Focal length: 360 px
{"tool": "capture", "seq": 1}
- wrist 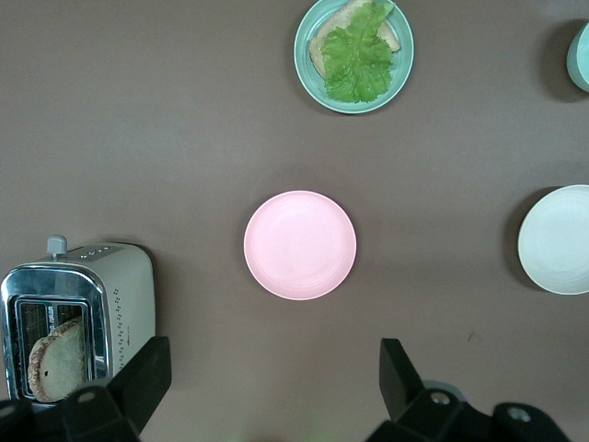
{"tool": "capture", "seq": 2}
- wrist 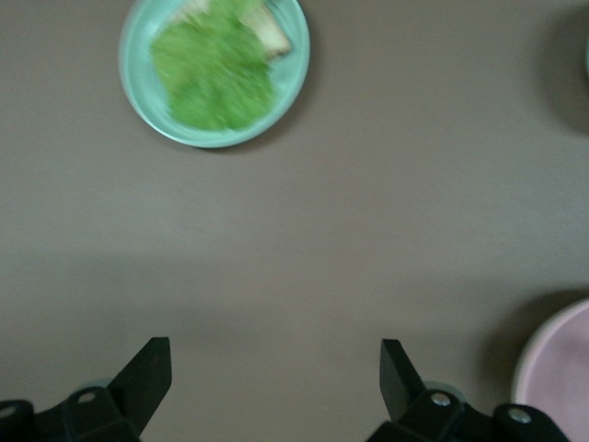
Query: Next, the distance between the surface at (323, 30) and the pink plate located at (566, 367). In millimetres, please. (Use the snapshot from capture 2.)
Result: 405
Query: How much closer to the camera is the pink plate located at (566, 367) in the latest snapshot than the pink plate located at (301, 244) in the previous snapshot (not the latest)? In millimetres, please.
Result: 334
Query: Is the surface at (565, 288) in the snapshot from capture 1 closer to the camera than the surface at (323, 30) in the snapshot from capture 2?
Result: nope
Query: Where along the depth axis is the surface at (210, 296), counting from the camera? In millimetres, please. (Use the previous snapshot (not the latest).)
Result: 676
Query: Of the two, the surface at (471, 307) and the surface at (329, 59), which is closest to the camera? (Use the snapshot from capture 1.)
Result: surface at (329, 59)
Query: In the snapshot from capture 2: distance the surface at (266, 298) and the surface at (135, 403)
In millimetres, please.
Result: 254
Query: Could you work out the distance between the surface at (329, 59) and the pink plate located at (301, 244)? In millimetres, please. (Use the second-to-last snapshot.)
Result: 319
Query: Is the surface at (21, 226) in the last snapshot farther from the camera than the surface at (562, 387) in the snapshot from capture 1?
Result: nope
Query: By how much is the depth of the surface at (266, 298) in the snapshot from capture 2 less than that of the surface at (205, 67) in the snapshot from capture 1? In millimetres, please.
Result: 247
